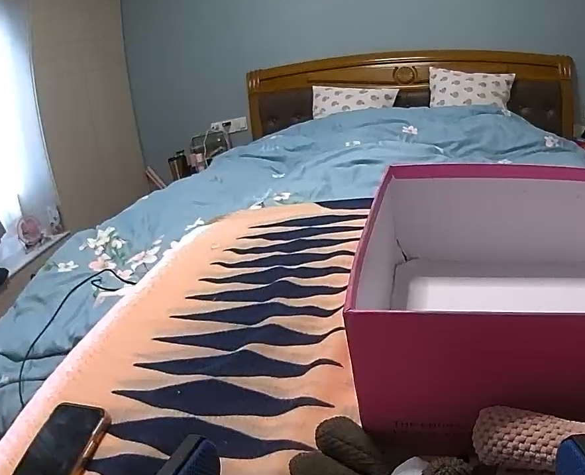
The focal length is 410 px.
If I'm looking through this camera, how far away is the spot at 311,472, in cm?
It's roughly 19.2 cm from the lens.
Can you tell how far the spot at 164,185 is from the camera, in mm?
The depth is 2847 mm.
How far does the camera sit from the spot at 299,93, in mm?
Looks like 2221 mm.
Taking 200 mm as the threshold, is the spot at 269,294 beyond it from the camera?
Yes
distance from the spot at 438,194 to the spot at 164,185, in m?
Straight line: 2.722 m.
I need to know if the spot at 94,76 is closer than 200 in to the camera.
Yes
